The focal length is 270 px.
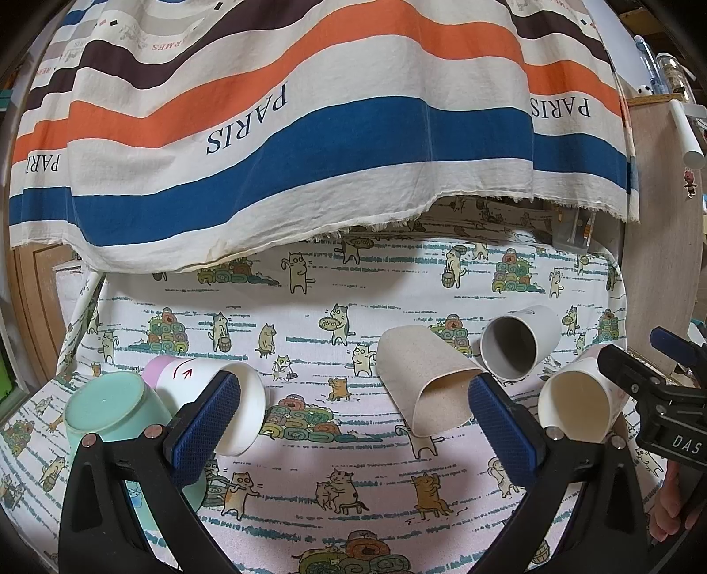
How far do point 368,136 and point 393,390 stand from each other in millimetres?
226

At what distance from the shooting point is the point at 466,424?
218mm

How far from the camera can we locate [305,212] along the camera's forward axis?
0.696 feet

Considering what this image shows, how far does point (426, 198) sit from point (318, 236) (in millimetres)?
108

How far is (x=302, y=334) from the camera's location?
0.331 meters

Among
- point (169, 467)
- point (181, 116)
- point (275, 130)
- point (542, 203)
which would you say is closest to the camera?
point (169, 467)

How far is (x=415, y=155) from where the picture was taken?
0.207m

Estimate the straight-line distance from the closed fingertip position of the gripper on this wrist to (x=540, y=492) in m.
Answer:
0.102

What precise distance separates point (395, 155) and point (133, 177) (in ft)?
0.985

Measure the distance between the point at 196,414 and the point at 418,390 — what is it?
0.159 metres

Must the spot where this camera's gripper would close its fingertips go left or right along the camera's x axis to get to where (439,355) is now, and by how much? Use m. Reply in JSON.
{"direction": "right", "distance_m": 0.075}

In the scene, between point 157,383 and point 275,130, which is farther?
point 275,130

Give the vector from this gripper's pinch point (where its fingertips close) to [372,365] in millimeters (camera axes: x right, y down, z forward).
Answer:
(25, 51, 192)

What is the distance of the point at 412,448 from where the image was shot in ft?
0.645

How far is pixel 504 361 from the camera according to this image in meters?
0.303

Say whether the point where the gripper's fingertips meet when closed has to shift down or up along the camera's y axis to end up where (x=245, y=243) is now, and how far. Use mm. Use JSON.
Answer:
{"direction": "up", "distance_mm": 80}

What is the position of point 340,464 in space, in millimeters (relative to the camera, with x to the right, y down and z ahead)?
(-9, 132, 182)

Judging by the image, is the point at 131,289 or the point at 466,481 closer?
the point at 466,481

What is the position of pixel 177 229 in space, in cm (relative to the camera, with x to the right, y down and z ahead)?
(-18.3, -6.9, 23.6)

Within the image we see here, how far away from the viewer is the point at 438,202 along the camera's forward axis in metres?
0.451

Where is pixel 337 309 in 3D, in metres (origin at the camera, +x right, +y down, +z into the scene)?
(-0.018, 0.018, 0.334)

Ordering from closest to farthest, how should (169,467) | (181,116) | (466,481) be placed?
(169,467) < (466,481) < (181,116)

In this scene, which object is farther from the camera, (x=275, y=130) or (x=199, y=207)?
(x=199, y=207)

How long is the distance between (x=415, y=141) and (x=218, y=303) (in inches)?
11.40

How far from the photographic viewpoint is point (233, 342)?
12.75 inches

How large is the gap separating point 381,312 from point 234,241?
194mm

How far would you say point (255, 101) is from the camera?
0.231 meters
